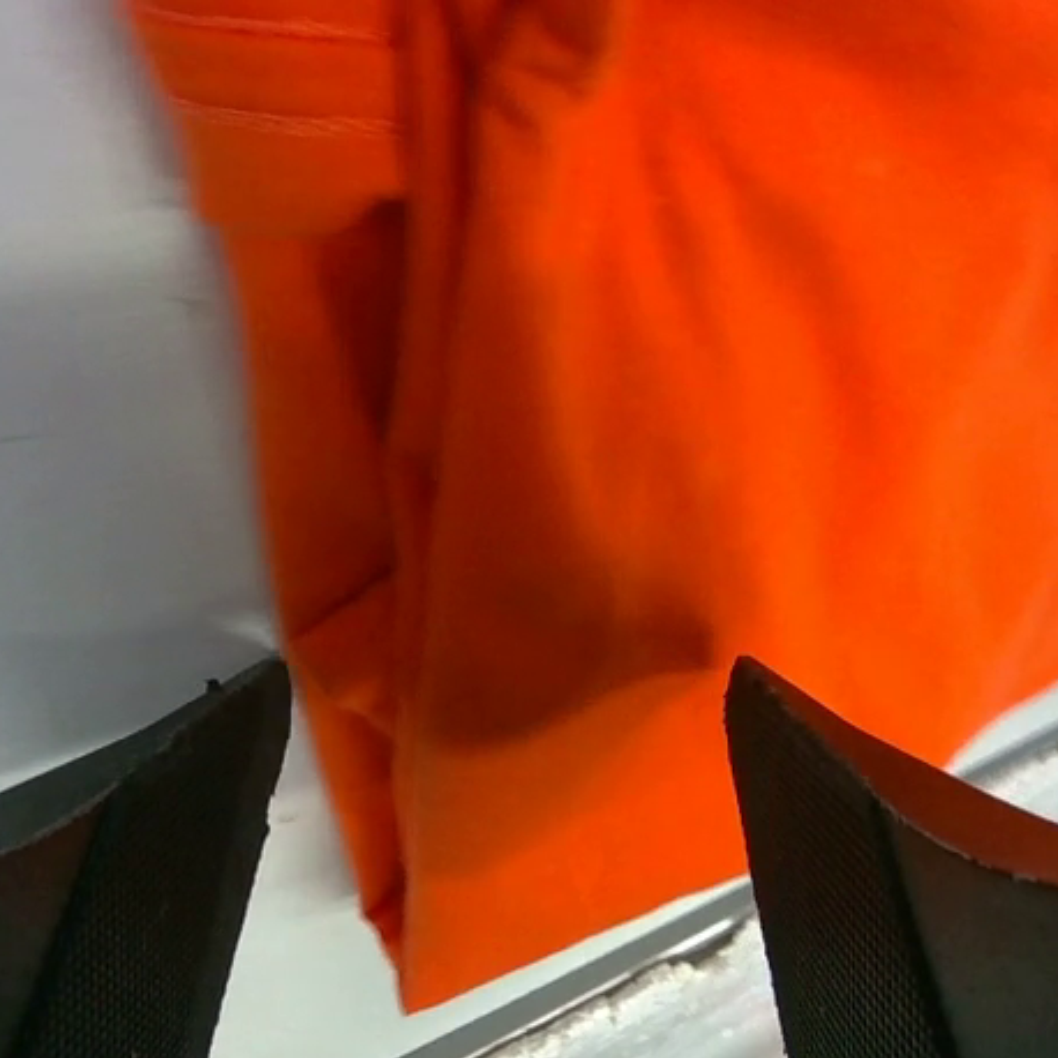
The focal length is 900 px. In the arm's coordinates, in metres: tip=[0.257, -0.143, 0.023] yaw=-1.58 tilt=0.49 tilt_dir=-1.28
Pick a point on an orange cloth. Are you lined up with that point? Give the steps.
Orange cloth: at (818, 336)
Spot straight below the gripper: (494, 710)
Offset right in the picture ≈ 0.047 m
Offset up in the picture ≈ 0.059 m
Picture right, in the arm's axes = (cos(yaw), sin(yaw)) = (cos(-1.58), sin(-1.58)) = (-0.009, -1.000)
Picture up, in the arm's axes = (-sin(yaw), cos(yaw)) = (1.000, -0.009)
Move = offset right × picture right + offset up × picture up = 0.047 × (-0.009, -1.000) + 0.059 × (1.000, -0.009) = (0.059, -0.048) m
Target = tip + move = (0.257, -0.143) + (0.059, -0.048) = (0.316, -0.191) m
Distance to move = √(0.059² + (-0.048)²) = 0.076 m
Lined up (within 0.02 m)? 0.076 ≥ 0.02, so no
